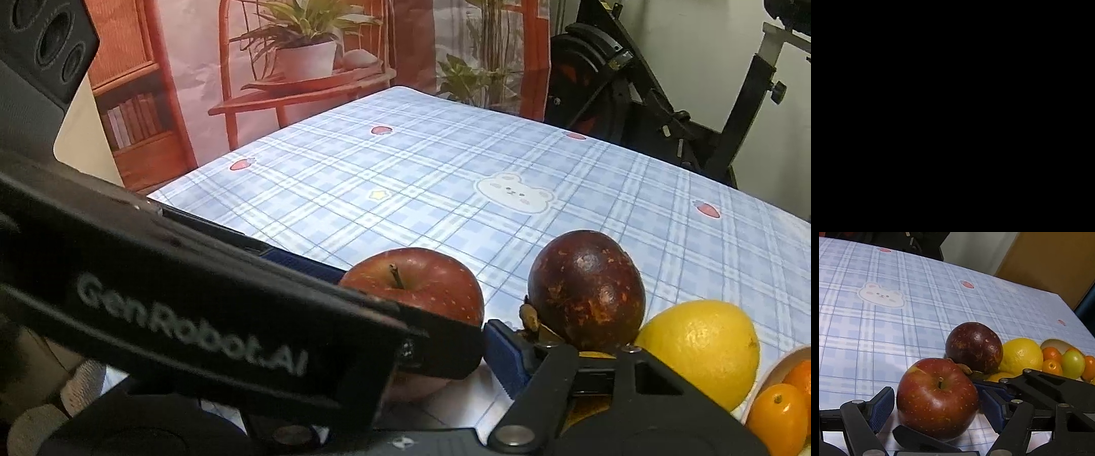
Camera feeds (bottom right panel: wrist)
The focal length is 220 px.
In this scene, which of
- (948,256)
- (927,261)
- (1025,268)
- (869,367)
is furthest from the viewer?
(948,256)

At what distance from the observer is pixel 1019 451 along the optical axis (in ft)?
0.21

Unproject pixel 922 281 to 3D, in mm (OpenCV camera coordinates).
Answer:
(-57, -105, 355)

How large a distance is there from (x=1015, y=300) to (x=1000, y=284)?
6.2cm

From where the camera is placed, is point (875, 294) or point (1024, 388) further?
point (875, 294)

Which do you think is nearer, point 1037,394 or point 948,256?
point 1037,394

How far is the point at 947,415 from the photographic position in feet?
0.39

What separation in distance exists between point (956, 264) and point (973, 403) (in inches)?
51.73

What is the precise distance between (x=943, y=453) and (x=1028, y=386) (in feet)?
0.38

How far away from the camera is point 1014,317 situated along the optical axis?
0.40 meters

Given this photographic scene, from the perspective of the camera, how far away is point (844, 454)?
0.06 meters

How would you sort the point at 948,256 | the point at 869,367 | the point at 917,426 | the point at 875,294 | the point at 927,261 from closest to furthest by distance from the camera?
1. the point at 917,426
2. the point at 869,367
3. the point at 875,294
4. the point at 927,261
5. the point at 948,256

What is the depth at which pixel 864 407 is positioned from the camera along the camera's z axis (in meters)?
0.10

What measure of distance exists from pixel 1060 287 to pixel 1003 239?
686 millimetres

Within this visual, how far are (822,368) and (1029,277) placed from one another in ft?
2.23

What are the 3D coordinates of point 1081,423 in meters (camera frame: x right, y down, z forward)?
(0.054, 0.033, 0.077)

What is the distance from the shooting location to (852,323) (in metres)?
0.23

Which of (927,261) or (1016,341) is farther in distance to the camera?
(927,261)

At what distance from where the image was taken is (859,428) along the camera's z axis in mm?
74

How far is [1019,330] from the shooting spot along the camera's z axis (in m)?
0.37

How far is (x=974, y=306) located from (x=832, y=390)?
0.26 m

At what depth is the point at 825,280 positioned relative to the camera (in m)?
0.25

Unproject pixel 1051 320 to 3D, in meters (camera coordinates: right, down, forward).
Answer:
(0.228, -0.056, 0.482)
